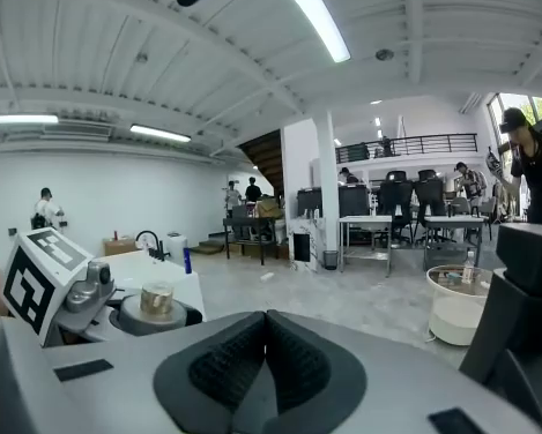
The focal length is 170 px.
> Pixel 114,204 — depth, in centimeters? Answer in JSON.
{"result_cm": 336.8}
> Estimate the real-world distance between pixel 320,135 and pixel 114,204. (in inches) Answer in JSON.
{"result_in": 190.3}
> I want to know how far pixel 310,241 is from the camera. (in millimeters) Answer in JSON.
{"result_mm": 2687}
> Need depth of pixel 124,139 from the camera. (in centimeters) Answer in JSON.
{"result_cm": 334.4}
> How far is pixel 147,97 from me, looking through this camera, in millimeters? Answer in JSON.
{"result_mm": 2271}
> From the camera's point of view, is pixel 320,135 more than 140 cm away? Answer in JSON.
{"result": true}
